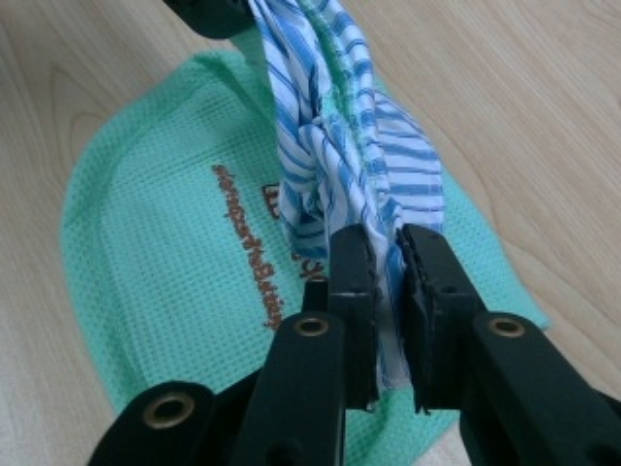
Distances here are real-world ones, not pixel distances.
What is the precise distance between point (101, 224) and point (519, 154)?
18.3 centimetres

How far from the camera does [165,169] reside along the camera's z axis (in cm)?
17.9

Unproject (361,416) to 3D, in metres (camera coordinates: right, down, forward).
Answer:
(0.017, 0.061, 0.140)

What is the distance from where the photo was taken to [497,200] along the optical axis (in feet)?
0.596

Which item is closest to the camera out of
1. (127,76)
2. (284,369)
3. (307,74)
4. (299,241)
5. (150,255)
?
(284,369)

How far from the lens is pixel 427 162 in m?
0.131

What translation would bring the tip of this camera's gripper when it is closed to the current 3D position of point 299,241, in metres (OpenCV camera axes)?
(-0.022, -0.003, 0.033)

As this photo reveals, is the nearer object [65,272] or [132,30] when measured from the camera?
[65,272]

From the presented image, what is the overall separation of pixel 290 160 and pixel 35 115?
0.145 metres

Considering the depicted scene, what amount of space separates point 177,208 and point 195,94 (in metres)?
0.057

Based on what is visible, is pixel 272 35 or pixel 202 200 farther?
pixel 202 200

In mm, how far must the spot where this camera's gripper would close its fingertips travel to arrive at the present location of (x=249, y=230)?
73

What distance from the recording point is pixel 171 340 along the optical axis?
152 mm

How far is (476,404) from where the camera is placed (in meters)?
0.067

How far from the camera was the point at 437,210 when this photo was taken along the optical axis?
12.9 centimetres

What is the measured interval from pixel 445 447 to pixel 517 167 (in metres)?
0.125

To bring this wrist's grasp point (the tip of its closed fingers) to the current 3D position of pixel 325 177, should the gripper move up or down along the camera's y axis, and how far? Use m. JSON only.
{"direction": "up", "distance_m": 0.019}

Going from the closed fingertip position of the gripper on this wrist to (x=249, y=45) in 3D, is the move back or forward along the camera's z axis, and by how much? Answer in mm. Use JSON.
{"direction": "forward", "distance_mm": 28}

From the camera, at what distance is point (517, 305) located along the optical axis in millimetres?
163

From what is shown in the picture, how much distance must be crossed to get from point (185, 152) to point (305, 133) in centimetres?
10.0

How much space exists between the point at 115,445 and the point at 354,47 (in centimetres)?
9.3

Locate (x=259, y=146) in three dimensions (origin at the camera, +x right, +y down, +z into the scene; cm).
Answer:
(-2.2, -3.7, 18.6)

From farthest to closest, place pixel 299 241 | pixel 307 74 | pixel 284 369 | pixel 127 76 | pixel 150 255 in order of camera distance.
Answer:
pixel 127 76, pixel 150 255, pixel 299 241, pixel 307 74, pixel 284 369

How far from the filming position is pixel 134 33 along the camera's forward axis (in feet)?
0.693

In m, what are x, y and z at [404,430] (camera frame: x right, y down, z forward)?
(0.032, 0.067, 0.140)

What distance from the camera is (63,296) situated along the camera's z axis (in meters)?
0.161

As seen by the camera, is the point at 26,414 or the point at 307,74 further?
the point at 26,414
